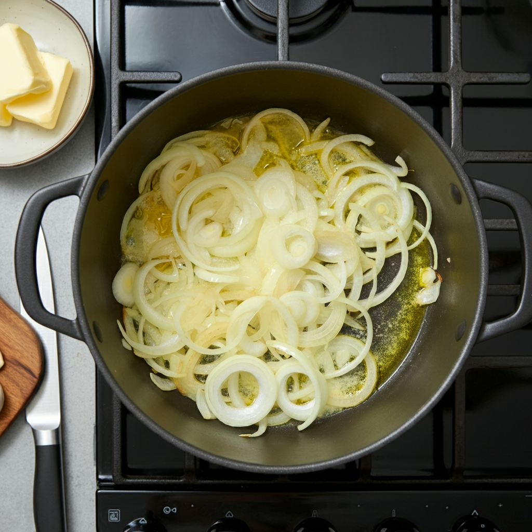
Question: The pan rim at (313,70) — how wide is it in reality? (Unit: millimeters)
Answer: 284mm

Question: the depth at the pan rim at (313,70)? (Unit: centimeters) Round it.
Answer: 50cm

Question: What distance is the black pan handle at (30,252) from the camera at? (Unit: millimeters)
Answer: 489mm

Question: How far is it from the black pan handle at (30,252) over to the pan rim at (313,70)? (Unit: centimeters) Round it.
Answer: 23cm

